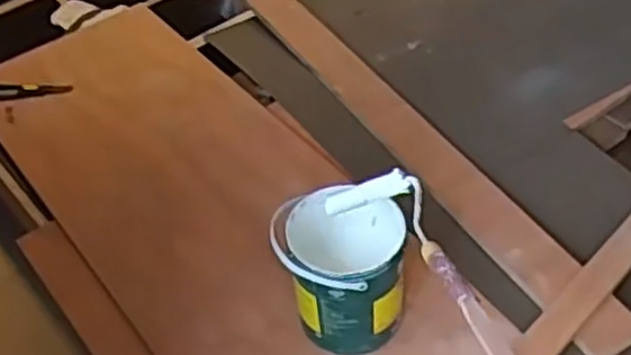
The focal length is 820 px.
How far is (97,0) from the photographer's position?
84.36 inches

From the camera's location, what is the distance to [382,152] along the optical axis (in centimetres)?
156.2

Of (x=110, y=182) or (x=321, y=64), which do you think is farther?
(x=321, y=64)

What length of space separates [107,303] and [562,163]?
0.840m

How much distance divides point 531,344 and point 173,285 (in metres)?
0.560

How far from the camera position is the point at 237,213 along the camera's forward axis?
1410 millimetres

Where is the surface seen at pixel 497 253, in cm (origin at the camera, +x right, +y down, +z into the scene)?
(30.0, 12.4, 134.0)

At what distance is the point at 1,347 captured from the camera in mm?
1839

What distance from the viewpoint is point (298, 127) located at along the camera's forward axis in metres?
1.608

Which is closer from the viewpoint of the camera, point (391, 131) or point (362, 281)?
point (362, 281)

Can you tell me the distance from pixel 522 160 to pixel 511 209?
137mm

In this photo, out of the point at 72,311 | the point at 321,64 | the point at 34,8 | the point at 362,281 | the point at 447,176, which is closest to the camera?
the point at 362,281

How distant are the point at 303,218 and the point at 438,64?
675mm

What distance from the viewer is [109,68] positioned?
1.753 metres

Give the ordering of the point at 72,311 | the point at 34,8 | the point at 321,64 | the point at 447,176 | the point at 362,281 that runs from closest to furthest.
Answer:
the point at 362,281 → the point at 72,311 → the point at 447,176 → the point at 321,64 → the point at 34,8

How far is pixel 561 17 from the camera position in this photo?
181.8cm

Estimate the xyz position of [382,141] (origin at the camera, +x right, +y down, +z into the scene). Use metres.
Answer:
(0.129, -0.069, 1.553)

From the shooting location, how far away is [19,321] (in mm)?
1883

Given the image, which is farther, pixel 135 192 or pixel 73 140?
pixel 73 140

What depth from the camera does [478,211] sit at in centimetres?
139.7

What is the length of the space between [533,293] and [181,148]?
676mm

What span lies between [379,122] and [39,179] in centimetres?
65.7

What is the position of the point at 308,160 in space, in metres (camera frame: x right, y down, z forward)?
(-0.013, -0.032, 1.530)
